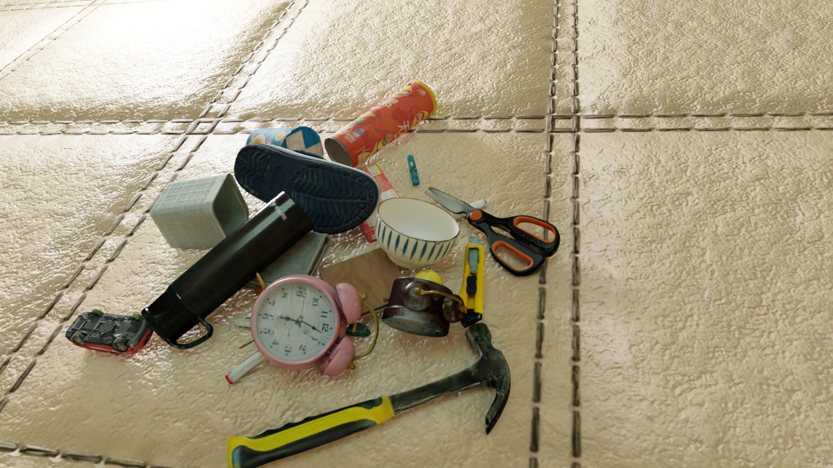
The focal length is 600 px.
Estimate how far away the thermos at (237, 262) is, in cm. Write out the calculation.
Opposite edges: (160, 337), (299, 207)
Real size across the view: about 25.7 cm
Size in pixels = sqrt((299 - 160)^2 + (337 - 207)^2) = 190 px
Distance = focal length * real size / size in pixels = 600 * 25.7 / 190 = 81.2 cm
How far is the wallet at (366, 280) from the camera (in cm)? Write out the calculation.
Opposite edges: (320, 269), (384, 303)
Real size across the view: about 9.8 cm
Size in pixels = sqrt((384 - 320)^2 + (303 - 269)^2) = 72 px
Distance = focal length * real size / size in pixels = 600 * 9.8 / 72 = 81.7 cm
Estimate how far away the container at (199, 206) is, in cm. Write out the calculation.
Opposite edges: (150, 211), (249, 211)
Real size across the view: about 15.4 cm
Size in pixels = 249 - 150 = 99 px
Distance = focal length * real size / size in pixels = 600 * 15.4 / 99 = 93.3 cm
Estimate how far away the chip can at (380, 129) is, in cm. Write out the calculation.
Opposite edges: (331, 160), (432, 91)
Real size across the view: about 21.7 cm
Size in pixels = sqrt((432 - 331)^2 + (160 - 91)^2) = 122 px
Distance = focal length * real size / size in pixels = 600 * 21.7 / 122 = 106.7 cm
